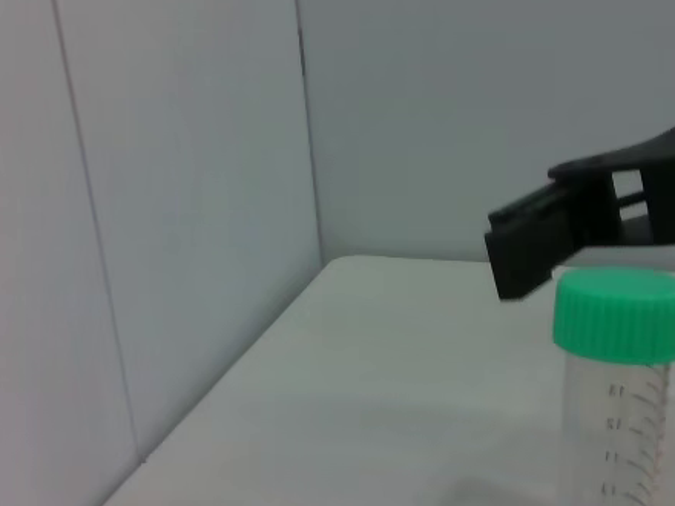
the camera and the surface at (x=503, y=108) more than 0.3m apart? Yes.
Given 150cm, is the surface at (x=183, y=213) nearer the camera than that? Yes.
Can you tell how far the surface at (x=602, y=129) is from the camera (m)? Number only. 0.816
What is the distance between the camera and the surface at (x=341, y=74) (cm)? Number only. 85.9
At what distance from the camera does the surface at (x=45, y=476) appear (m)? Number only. 0.506
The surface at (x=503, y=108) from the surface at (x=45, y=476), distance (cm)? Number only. 51.1
